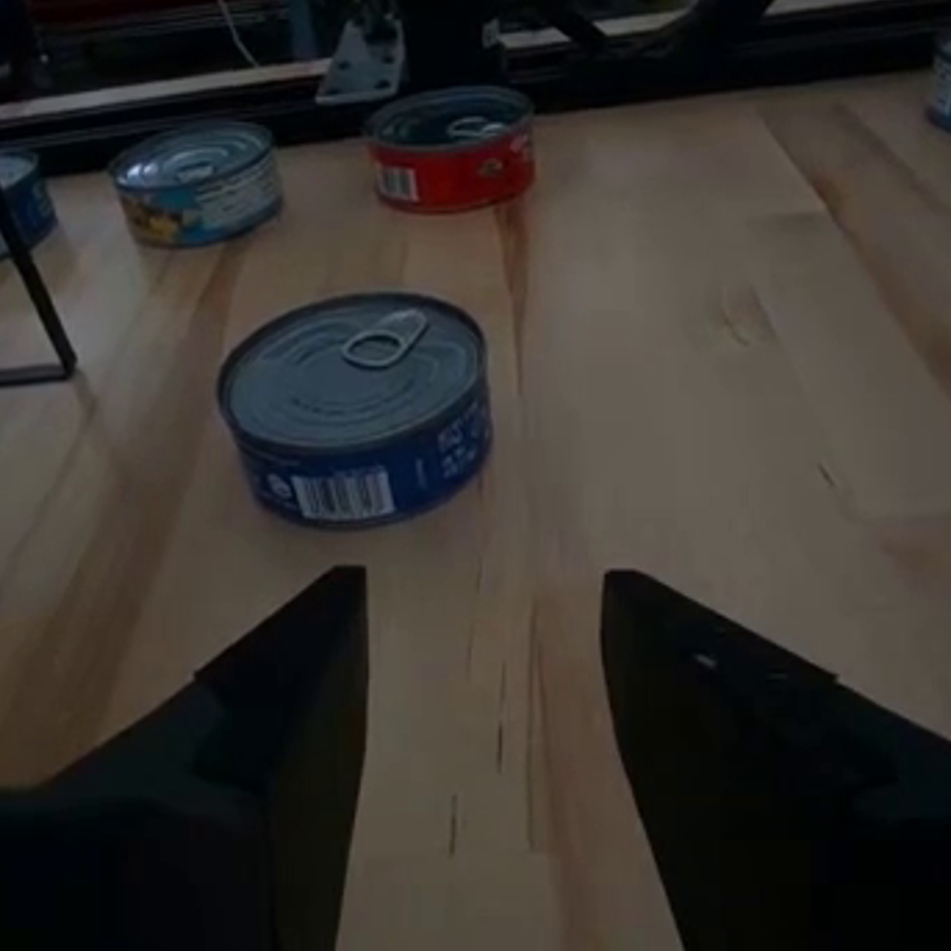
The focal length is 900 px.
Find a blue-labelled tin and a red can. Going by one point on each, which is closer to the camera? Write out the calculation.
Blue-labelled tin: at (350, 384), depth ≈ 27.4 cm
Red can: at (450, 137), depth ≈ 43.9 cm
Comparison: 27.4 < 43.9
Closer to the camera: blue-labelled tin
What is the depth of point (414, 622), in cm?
23.7
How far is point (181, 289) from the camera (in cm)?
40.7
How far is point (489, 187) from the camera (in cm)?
42.2
